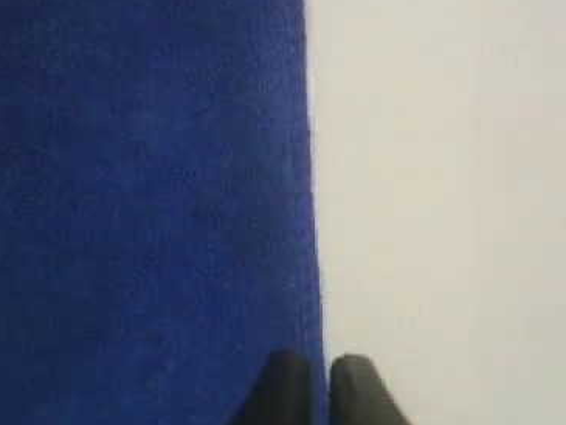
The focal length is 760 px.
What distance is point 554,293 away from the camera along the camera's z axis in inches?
7.35

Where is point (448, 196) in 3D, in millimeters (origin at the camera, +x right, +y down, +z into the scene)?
(41, -4, 186)

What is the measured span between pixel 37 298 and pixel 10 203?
0.075 ft

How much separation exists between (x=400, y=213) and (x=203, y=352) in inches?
2.29

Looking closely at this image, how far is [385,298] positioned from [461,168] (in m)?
0.037

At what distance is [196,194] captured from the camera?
0.181 m

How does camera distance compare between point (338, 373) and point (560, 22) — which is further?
point (560, 22)

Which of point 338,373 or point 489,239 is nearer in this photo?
point 338,373

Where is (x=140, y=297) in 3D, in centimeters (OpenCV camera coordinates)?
(-3.3, 2.0, 18.1)

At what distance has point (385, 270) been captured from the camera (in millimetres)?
188

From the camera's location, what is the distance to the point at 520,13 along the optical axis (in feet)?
0.599

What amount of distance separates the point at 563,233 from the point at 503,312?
2.5 centimetres

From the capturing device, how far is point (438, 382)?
0.190 meters

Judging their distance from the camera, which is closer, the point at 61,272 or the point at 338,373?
the point at 338,373

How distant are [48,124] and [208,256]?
4.8 centimetres

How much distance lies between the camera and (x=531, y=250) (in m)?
0.187

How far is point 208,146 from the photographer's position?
181mm

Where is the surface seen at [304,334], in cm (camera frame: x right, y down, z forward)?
(0.5, 3.0, 18.6)

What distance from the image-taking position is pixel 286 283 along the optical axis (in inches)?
7.26

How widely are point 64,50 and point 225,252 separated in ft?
0.195

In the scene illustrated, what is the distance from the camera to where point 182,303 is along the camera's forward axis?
18.1 cm
